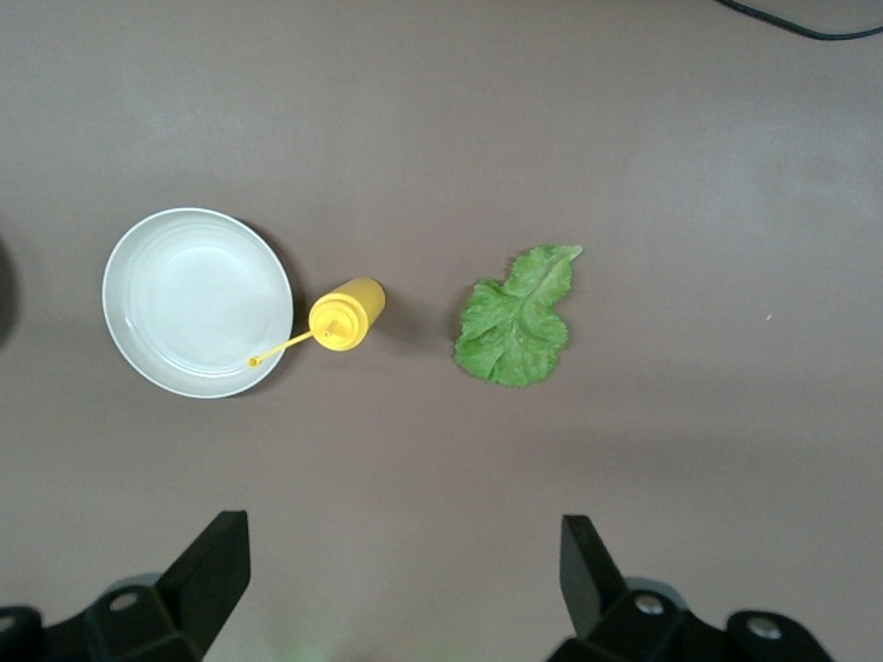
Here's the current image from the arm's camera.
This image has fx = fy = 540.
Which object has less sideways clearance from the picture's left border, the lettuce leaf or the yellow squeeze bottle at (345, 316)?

The yellow squeeze bottle

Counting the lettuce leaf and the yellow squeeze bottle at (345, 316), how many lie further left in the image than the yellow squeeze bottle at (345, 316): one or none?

None

